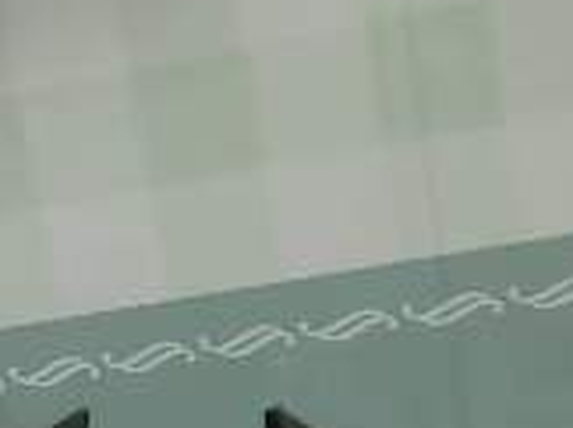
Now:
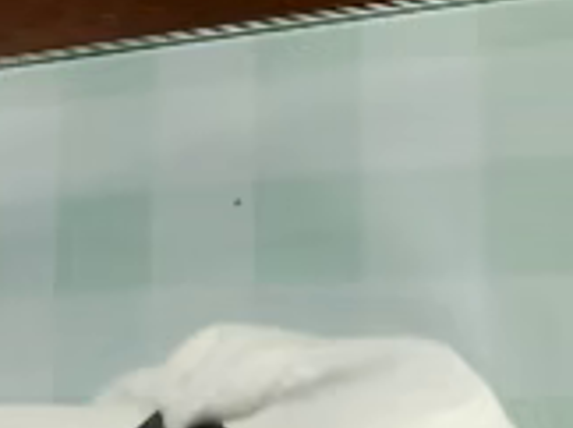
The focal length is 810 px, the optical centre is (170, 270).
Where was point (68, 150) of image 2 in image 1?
out of view
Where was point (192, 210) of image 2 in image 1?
out of view
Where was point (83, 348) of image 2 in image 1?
out of view
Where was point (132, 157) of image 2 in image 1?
out of view
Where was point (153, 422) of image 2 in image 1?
on the gripper
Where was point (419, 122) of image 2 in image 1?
out of view
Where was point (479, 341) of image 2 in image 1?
out of view
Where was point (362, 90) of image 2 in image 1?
out of view
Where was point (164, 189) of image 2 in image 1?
out of view
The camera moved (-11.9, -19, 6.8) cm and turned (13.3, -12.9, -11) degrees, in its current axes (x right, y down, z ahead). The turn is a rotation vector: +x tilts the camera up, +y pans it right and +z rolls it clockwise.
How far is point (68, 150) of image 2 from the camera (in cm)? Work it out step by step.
In image 1: out of view, so can't triangulate
Depth ≈ 33.2 cm
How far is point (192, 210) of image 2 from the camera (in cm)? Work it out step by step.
In image 1: out of view, so can't triangulate
Depth ≈ 30.9 cm
